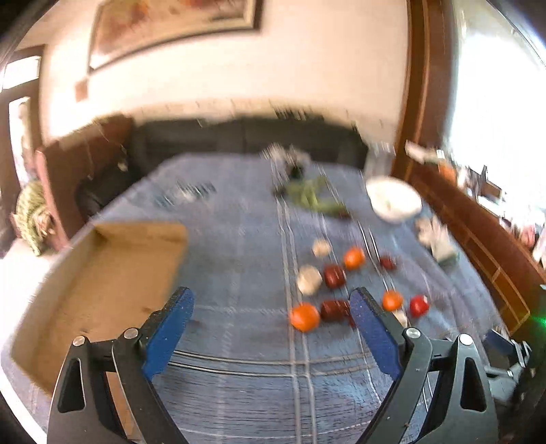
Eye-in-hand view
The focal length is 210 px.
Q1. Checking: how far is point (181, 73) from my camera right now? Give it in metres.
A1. 1.24 m

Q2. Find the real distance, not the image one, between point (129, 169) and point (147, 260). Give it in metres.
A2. 1.48 m

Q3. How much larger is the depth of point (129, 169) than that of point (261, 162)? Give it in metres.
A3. 0.61 m

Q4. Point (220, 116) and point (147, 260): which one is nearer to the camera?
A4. point (147, 260)

